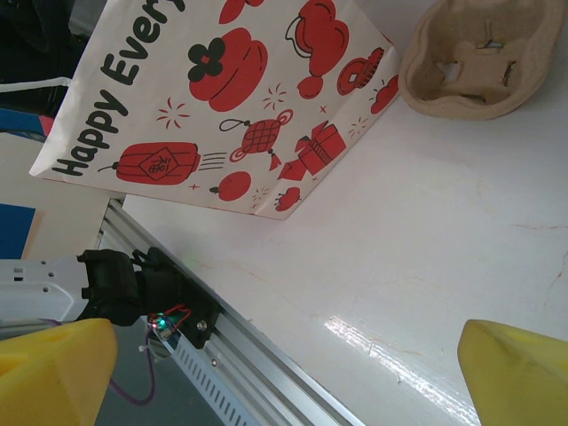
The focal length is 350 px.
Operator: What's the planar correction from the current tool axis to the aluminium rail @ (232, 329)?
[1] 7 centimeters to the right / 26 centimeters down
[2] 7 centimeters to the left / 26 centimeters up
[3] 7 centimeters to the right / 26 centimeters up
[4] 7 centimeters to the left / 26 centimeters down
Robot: [4]
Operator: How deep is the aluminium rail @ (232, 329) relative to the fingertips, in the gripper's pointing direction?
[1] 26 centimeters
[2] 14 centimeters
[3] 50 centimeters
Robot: [1]
